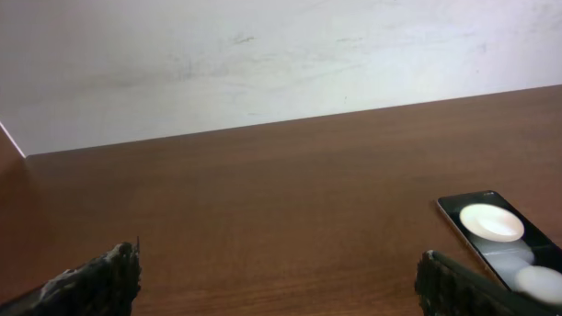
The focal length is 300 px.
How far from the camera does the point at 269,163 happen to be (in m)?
0.50

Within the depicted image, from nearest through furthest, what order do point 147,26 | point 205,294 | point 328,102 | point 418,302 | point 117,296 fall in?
point 117,296 → point 418,302 → point 205,294 → point 147,26 → point 328,102

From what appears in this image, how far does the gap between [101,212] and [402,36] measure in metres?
0.60

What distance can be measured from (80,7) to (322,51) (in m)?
0.43

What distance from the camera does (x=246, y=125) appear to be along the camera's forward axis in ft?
2.11

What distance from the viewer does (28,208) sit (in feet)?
1.57

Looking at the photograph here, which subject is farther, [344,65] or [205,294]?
[344,65]

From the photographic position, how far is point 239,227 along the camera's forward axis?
0.37 m

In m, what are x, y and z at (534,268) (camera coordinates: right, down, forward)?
(0.229, 0.100, 0.263)

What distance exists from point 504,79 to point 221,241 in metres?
0.64

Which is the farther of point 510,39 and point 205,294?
point 510,39

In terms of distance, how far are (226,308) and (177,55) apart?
465 mm

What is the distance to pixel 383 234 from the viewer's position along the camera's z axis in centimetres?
32.9

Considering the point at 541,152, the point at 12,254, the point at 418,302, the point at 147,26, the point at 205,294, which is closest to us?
the point at 418,302

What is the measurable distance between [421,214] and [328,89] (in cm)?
33.9

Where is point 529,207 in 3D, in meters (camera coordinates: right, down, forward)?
(0.283, 0.056, 0.333)

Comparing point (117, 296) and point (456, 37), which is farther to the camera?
point (456, 37)

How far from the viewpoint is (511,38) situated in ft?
1.86

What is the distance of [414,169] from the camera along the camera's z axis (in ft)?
1.40

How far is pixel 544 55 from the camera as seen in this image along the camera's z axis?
0.58 meters

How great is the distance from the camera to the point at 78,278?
2.76 inches

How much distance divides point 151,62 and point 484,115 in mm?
631

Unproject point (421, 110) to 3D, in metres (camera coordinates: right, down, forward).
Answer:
(0.283, -0.095, 0.595)
